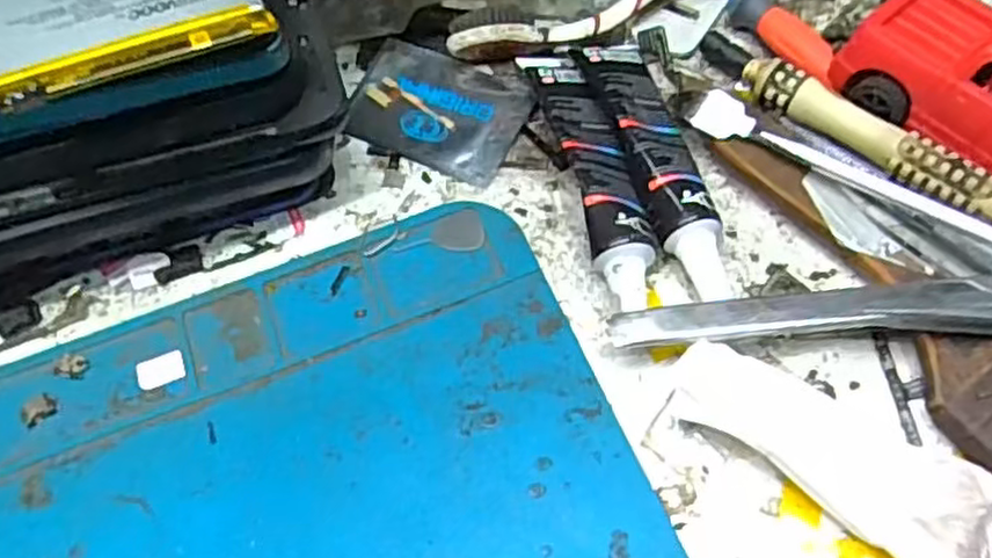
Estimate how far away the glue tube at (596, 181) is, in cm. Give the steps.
Edge pixels: (550, 55), (646, 307)
Actual size ~ 8.1 cm
Apparent size = sqrt((646 - 550)**2 + (307 - 55)**2) = 270 px
Focal length ~ 800 px
Distance = focal length * actual size / apparent size = 800 * 8.1 / 270 = 24.0 cm
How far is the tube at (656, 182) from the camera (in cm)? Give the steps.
Edge pixels: (603, 47), (725, 299)
Actual size ~ 8.4 cm
Apparent size = sqrt((725 - 603)**2 + (299 - 47)**2) = 280 px
Distance = focal length * actual size / apparent size = 800 * 8.4 / 280 = 24.0 cm
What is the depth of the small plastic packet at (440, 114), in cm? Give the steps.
Edge pixels: (361, 80), (517, 137)
Actual size ~ 5.5 cm
Apparent size = sqrt((517 - 361)**2 + (137 - 80)**2) = 166 px
Distance = focal length * actual size / apparent size = 800 * 5.5 / 166 = 26.5 cm
